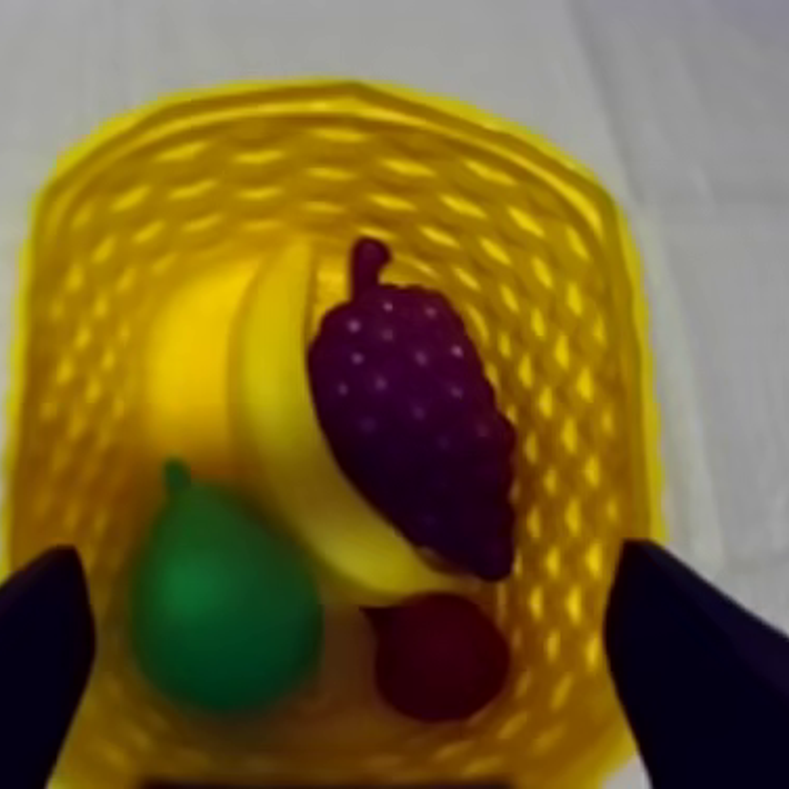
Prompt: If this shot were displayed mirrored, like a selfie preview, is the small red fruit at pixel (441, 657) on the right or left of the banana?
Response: left

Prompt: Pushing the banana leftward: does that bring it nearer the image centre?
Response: no

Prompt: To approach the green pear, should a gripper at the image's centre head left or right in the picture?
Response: left

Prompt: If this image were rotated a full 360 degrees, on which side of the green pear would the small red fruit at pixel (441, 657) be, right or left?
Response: right

